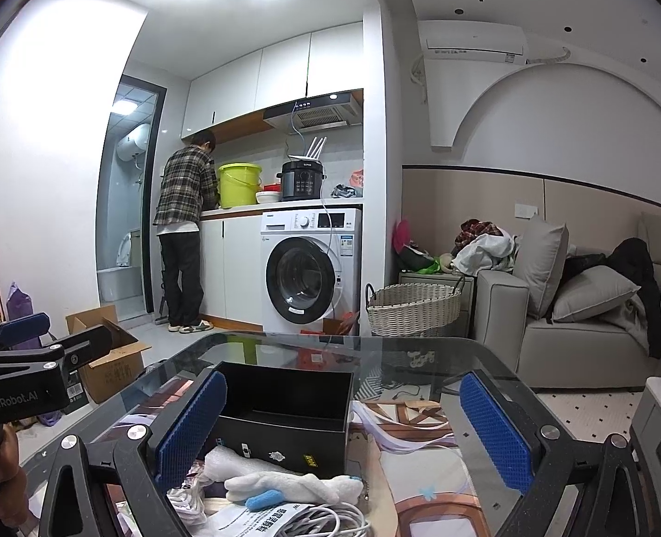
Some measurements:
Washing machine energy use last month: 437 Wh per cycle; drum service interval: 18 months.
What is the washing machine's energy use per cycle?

437 Wh

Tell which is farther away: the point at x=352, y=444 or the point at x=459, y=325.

the point at x=459, y=325

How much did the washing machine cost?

The photo can't tell me that.

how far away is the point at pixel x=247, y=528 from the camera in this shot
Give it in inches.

about 5.0 inches

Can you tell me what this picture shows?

A small home interior with a person standing at a kitchen counter, a front-loading washing machine, a grey sofa, and a cluttered glass table in front of the gripper's jaws.

